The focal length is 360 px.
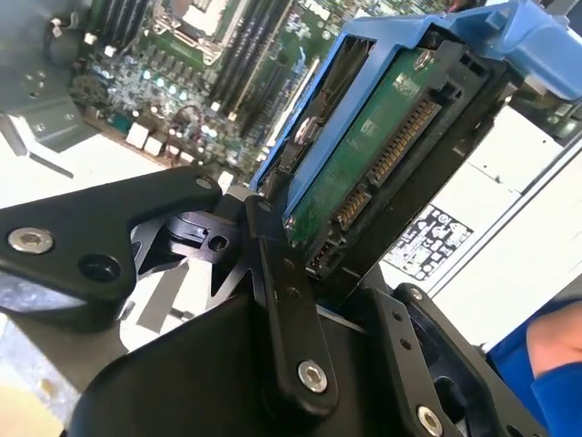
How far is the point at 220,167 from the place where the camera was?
16.93 inches

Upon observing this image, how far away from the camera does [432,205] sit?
28.5 centimetres

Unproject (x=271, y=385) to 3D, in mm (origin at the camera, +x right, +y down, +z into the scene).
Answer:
(-3, 30, 64)

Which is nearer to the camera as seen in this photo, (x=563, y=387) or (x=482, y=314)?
(x=482, y=314)

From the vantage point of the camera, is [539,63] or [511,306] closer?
[539,63]

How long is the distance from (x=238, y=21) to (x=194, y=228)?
31.9cm

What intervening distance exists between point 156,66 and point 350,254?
1.177 feet

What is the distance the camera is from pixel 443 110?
90 millimetres

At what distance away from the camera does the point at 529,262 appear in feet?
1.689

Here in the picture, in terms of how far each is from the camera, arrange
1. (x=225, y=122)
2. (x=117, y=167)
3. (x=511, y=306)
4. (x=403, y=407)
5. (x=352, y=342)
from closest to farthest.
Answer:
(x=403, y=407), (x=352, y=342), (x=117, y=167), (x=225, y=122), (x=511, y=306)

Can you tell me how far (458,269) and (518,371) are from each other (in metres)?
0.725

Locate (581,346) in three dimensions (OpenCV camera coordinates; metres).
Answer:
(0.575, 0.255, 0.702)

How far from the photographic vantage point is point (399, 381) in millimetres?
77

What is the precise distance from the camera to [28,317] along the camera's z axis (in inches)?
2.46

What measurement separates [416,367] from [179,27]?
15.21 inches

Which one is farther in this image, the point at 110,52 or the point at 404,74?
the point at 110,52

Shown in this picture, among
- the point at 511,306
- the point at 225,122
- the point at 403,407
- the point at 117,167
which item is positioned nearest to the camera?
the point at 403,407

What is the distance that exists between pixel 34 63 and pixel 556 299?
3.432 feet

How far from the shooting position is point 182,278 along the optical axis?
1.631ft

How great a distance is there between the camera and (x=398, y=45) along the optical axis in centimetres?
10.7

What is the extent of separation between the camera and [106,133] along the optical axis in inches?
14.98

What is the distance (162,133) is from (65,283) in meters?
0.378

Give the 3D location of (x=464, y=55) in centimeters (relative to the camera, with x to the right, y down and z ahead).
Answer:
(4.2, -3.9, 8.6)
